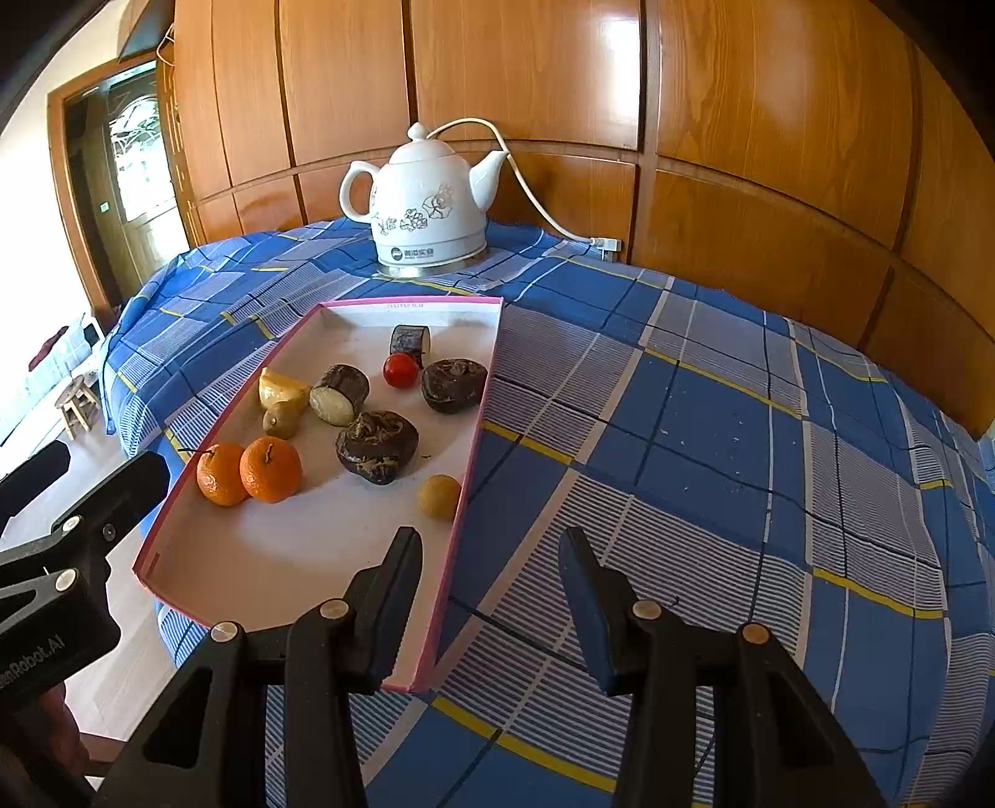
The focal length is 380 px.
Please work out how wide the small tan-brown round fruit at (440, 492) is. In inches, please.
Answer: Maybe 0.8 in.
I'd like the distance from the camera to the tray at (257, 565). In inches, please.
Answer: Somewhere near 7.1 in.
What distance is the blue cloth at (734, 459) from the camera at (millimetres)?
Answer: Maybe 235 mm.
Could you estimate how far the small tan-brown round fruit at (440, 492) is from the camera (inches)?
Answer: Depth: 7.5 in.
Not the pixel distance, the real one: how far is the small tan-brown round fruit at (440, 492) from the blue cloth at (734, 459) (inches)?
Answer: approx 8.1 in
